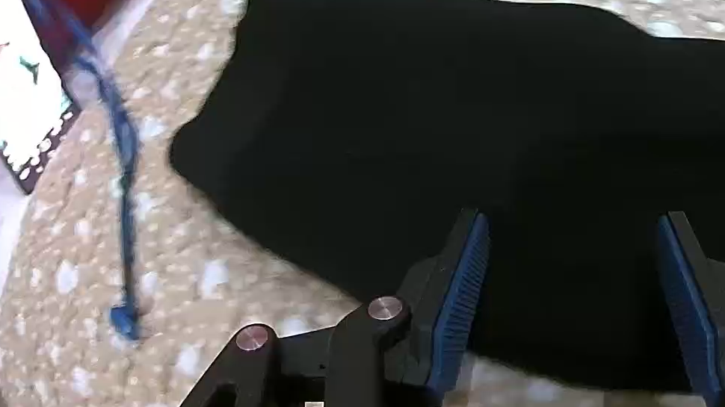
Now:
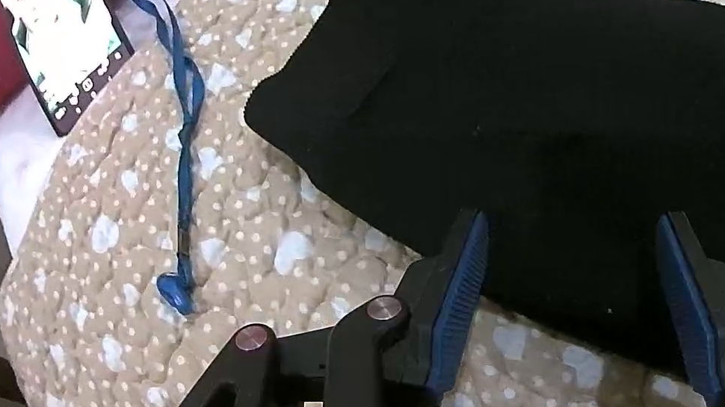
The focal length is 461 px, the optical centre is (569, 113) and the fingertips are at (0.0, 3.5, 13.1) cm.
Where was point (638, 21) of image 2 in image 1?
[509, 32]
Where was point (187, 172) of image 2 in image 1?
[128, 215]
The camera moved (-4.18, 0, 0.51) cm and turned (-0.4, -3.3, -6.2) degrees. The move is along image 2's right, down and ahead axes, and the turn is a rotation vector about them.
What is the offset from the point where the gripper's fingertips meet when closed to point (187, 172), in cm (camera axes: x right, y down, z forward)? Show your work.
Match in image 1: (128, 215)
Lens distortion: too large to triangulate
Depth by eye ~ 14.0 cm
Right of the camera ~ -15.7 cm
Down from the camera ~ 2.4 cm
Offset = (right, down, depth) - fingertips = (-15.7, 2.4, 14.0) - (0.0, 3.5, 13.1) = (-15.7, -1.1, 0.9) cm
Between the fingers? no
